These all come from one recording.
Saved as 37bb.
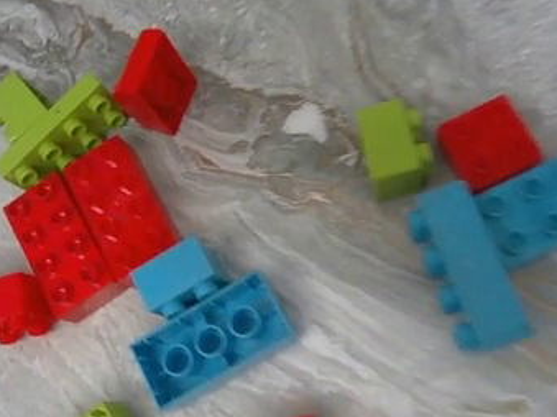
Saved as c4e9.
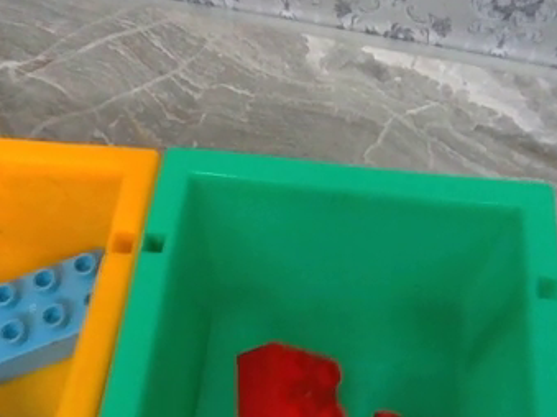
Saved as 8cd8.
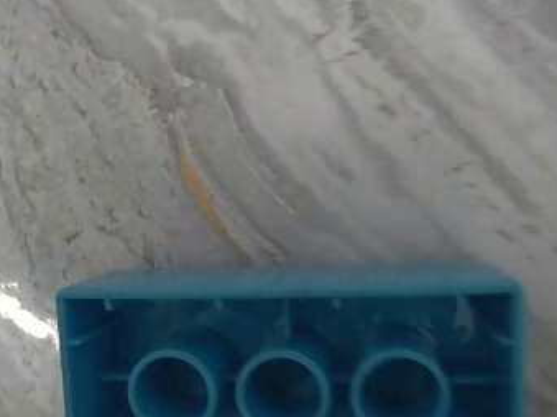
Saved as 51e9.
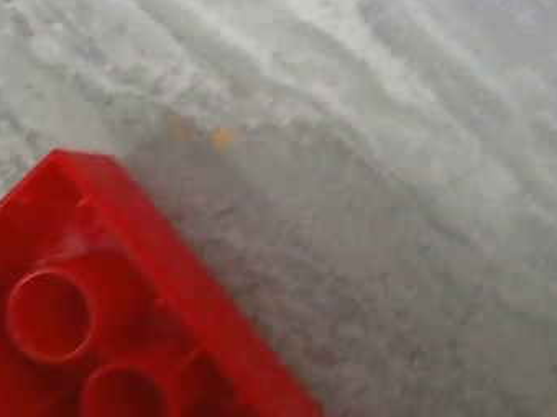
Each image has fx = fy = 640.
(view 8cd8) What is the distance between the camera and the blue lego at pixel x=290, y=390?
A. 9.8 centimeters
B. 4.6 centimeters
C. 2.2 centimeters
A. 9.8 centimeters

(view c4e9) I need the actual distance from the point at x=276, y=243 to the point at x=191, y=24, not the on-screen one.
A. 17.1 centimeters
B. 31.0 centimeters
A. 17.1 centimeters

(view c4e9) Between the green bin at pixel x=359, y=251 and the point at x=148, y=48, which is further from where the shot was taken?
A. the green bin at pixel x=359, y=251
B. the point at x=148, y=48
B. the point at x=148, y=48

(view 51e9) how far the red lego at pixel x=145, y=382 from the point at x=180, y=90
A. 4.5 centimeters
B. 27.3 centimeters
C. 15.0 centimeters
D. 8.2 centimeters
A. 4.5 centimeters

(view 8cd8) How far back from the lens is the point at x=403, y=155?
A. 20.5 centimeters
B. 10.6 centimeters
B. 10.6 centimeters

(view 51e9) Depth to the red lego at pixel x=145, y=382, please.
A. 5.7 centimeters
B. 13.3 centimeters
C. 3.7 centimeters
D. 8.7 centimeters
D. 8.7 centimeters

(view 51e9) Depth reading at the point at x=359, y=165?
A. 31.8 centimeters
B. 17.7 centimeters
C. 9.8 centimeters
C. 9.8 centimeters

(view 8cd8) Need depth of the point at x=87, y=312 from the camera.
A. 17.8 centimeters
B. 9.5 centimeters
B. 9.5 centimeters

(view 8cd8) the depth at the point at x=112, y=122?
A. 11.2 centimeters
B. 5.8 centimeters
A. 11.2 centimeters

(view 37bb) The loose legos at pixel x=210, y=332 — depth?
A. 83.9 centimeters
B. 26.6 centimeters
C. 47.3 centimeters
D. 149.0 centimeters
B. 26.6 centimeters

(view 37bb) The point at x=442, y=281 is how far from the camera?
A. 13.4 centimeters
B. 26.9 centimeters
B. 26.9 centimeters

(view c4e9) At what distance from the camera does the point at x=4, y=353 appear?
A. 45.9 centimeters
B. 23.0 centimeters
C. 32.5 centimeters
B. 23.0 centimeters

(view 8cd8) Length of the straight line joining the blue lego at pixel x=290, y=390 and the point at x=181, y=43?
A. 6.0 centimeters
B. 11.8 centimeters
A. 6.0 centimeters

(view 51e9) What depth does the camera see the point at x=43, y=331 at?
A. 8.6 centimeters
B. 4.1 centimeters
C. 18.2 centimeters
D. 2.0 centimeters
A. 8.6 centimeters

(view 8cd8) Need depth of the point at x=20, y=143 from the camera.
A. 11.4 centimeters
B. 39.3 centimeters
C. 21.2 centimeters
A. 11.4 centimeters

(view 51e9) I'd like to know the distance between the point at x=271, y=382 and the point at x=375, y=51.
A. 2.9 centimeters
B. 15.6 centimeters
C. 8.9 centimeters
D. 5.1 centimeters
D. 5.1 centimeters

